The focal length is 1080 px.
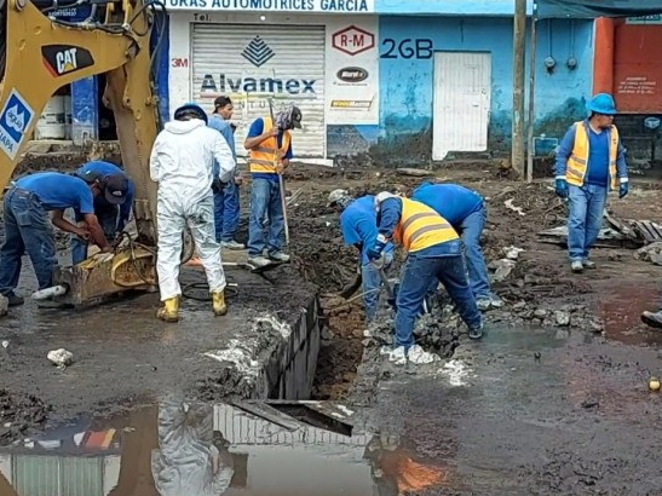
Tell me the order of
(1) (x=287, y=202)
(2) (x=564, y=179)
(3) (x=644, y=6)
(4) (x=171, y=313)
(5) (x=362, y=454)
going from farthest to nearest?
(3) (x=644, y=6)
(1) (x=287, y=202)
(2) (x=564, y=179)
(4) (x=171, y=313)
(5) (x=362, y=454)

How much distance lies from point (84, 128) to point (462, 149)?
7.79 metres

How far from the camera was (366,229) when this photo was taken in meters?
7.51

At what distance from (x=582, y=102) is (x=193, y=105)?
46.3ft

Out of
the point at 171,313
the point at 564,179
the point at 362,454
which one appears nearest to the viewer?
the point at 362,454

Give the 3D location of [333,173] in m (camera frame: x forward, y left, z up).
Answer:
(20.30, -0.05, 1.40)

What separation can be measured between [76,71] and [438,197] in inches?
121

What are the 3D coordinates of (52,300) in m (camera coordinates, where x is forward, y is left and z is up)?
(9.42, 2.39, -0.45)

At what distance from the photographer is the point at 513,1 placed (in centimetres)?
2088

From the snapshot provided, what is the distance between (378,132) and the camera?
22.5 metres

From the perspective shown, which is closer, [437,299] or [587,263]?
[437,299]

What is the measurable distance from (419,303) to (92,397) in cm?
232

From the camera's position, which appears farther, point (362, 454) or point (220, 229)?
point (220, 229)

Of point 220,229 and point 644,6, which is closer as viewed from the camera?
point 220,229

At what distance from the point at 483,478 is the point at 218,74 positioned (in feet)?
58.2

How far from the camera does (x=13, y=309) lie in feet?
30.6

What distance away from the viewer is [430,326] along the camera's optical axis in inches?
329

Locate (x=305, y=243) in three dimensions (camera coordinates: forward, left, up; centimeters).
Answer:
(1276, 30, 5)

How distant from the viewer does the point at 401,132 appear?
73.5 ft

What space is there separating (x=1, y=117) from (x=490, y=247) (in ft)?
20.2

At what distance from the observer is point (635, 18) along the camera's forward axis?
21.2 meters

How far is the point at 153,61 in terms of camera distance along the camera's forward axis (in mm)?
9499

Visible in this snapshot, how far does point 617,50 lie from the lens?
21.7 m
